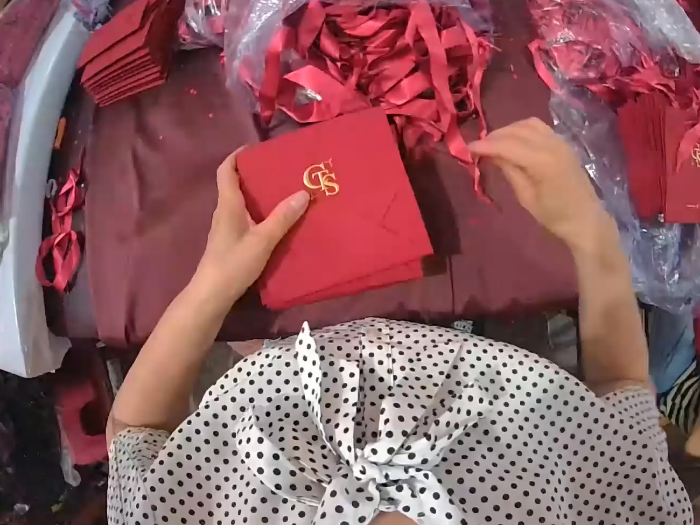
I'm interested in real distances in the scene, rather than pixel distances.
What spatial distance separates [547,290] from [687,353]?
64.1 cm

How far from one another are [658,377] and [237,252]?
0.906m

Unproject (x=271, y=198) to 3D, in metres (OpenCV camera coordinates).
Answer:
(-0.067, -0.054, 0.270)

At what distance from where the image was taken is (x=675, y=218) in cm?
23.4

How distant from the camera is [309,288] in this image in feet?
0.868

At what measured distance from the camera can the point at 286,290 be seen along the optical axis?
10.44 inches

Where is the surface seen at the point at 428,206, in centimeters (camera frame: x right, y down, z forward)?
(7.6, -5.6, 31.5)

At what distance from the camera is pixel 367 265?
263mm

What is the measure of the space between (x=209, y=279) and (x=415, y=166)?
21.8 centimetres

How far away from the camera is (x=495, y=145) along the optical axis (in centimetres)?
24.6

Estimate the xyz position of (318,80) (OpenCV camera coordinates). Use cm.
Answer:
(-3.4, -16.3, 26.5)

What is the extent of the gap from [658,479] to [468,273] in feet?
0.833

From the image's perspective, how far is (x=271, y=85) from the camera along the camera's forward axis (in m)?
0.271

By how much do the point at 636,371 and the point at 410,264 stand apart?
26.8 centimetres

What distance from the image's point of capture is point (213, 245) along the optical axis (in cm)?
25.0

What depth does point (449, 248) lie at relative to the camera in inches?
12.22

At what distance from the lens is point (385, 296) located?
31.8 centimetres
